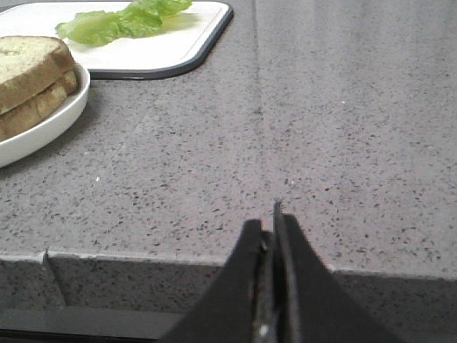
[INFO] axial distance tip to the thick bread at (24,64): 206 mm
[INFO] axial distance tip to the plate at (19,146): 148 mm
[INFO] axial distance tip to the lettuce at (94,28): 353 mm
[INFO] the lettuce at (94,28) L-R distance from jaws: left: 179 mm
[INFO] the thick bread at (24,64) offset from gripper (L/R): left: 174 mm
[INFO] L/R of the plate at (19,146) w.r.t. gripper: left
